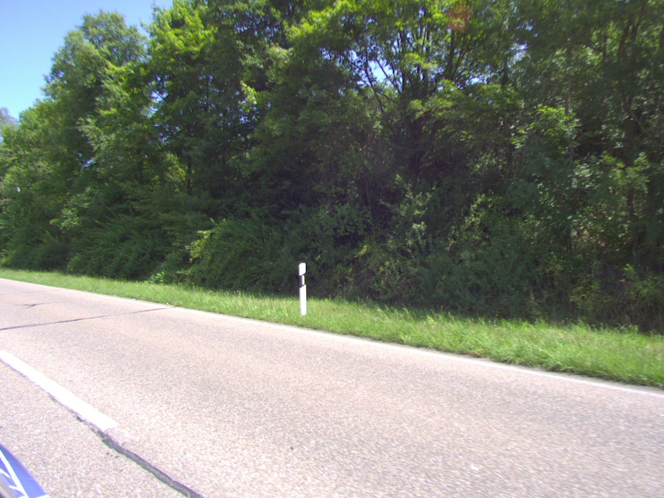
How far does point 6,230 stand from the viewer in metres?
40.5

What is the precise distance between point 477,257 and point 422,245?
5.10ft

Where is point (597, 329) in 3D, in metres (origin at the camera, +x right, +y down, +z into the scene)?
(4.49, 1.32, 7.23)

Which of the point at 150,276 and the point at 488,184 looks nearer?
the point at 488,184

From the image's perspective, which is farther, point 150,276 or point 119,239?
point 119,239

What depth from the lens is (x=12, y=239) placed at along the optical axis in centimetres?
3540

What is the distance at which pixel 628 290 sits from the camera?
8.91 m

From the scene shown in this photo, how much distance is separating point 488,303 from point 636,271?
3.16 metres

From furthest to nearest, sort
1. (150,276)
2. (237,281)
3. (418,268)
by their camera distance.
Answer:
1. (150,276)
2. (237,281)
3. (418,268)

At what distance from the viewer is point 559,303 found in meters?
9.35

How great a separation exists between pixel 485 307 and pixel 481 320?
368mm

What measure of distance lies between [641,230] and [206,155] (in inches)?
613

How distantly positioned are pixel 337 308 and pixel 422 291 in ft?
7.86

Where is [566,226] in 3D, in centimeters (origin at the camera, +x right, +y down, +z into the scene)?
(543, -50, 992)

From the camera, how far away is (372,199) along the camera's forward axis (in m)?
17.0

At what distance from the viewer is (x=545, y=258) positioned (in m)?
10.9

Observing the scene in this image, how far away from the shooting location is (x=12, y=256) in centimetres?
3803

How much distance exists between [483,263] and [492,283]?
139 cm

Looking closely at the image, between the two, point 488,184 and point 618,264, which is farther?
point 488,184

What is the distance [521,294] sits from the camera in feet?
32.3

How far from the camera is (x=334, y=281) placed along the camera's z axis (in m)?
13.0

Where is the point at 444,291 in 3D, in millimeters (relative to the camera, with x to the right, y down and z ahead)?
(2943, 1065, 11333)

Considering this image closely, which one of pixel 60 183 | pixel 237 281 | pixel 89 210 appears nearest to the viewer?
pixel 237 281
